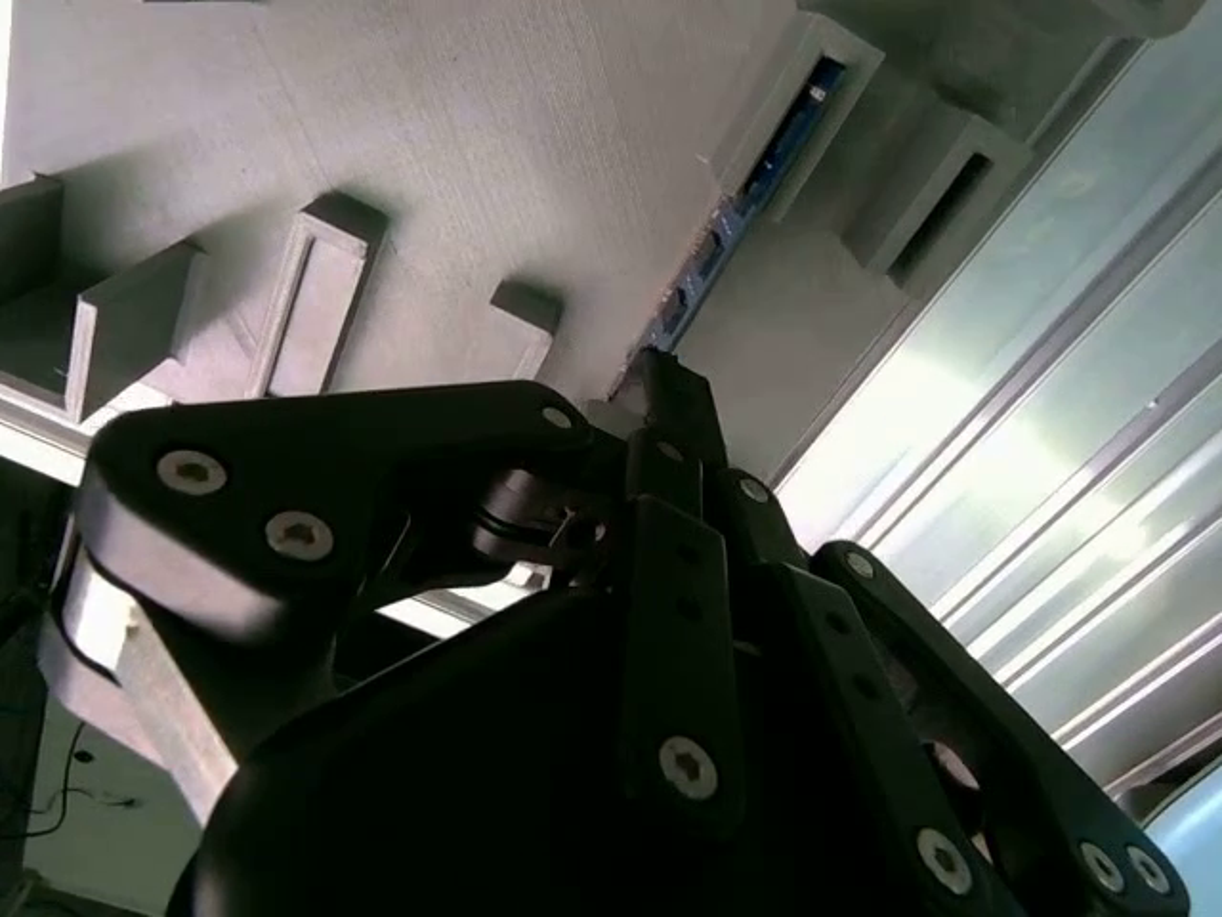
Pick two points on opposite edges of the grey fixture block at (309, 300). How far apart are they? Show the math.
Real size ~ 1.8 cm
Opposite edges: (275, 289), (351, 314)
Size in the image = sqrt((351 - 275)**2 + (314 - 289)**2) = 80 px
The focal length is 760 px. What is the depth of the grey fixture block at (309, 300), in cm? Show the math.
Depth = focal length * real size / size in the image = 760 * 1.8 / 80 = 17.1 cm
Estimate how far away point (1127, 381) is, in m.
0.20
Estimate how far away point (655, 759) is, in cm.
6.5
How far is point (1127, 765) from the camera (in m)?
0.28
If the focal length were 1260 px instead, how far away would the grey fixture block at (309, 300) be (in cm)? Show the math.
Depth = focal length * real size / size in the image = 1260 * 1.8 / 80 = 28.4 cm
